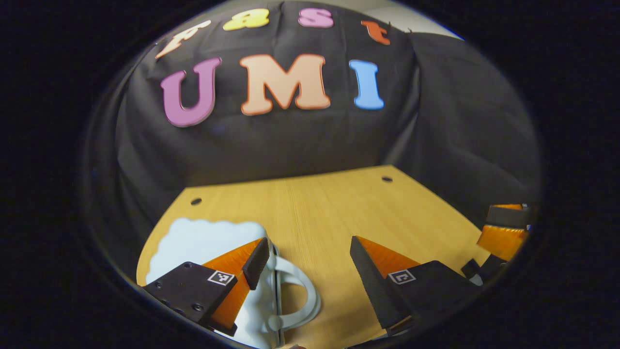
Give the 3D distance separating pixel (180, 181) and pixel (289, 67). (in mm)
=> 746 mm
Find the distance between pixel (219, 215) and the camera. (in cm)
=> 44.2 cm
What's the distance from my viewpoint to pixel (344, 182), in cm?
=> 62.8 cm
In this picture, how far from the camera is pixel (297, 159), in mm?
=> 647 mm
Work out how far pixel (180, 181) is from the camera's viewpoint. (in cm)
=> 56.0 cm
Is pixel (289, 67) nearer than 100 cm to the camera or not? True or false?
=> True
